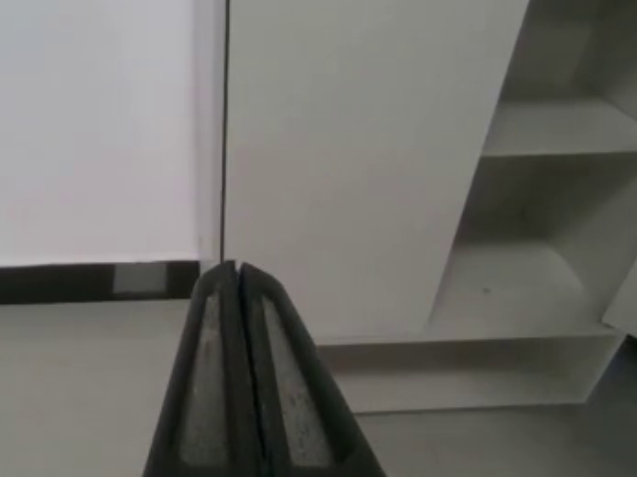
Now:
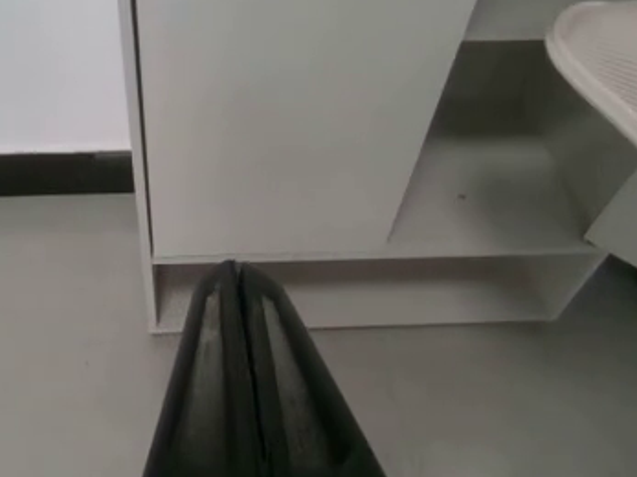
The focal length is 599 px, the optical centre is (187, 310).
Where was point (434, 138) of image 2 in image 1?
[461, 238]
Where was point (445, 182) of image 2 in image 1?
[471, 278]
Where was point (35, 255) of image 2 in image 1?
[101, 352]
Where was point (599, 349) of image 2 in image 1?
[631, 429]
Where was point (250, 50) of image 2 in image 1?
[316, 162]
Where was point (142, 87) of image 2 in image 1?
[228, 192]
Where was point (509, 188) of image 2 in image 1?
[528, 281]
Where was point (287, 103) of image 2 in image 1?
[344, 205]
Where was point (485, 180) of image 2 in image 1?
[506, 276]
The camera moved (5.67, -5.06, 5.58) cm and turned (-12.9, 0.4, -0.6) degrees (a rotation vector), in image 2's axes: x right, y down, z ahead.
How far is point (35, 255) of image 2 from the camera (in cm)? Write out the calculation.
Same point in image 1: (101, 352)
Lens distortion: small
Without the rotation = (101, 352) rotated by (12.9, -0.4, 0.6) degrees = (96, 215)
Parallax in x = 96 − 35 = 61 px
Pixels from centre = 96 − 187 = -91 px
Depth = (focal length × move right − pixels from centre × move ahead) / parallax = (599 × 5.67 − (-91) × 5.58) / 61 = (3396.33 − (-507.78)) / 61 = 3904.11 / 61 = 64.0 cm
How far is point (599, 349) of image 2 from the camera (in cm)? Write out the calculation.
Same point in image 1: (631, 429)
Lens distortion: too large to triangulate
Depth by eye ≈ 58.7 cm
